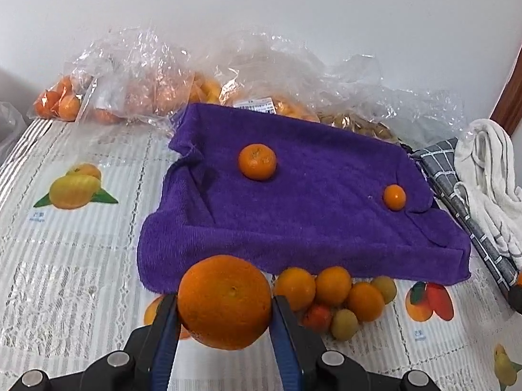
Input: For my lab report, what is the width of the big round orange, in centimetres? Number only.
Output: 3.7
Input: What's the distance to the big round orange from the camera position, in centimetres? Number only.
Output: 10.7
